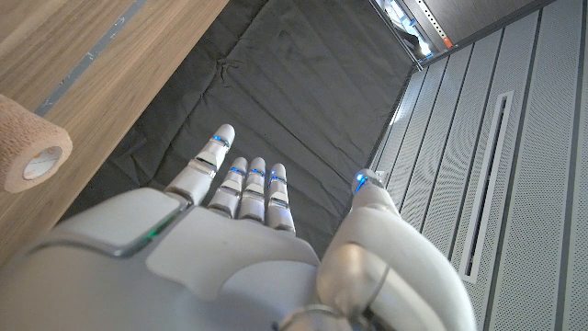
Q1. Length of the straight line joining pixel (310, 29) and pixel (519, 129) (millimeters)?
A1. 1398 mm

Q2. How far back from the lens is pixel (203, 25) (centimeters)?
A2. 53.2 cm

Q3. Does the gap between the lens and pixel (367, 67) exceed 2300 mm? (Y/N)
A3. N

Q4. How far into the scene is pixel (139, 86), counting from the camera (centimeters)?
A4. 41.7 cm

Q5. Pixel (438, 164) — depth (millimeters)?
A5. 1546 mm

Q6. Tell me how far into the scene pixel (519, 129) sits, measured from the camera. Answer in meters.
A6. 1.237 m

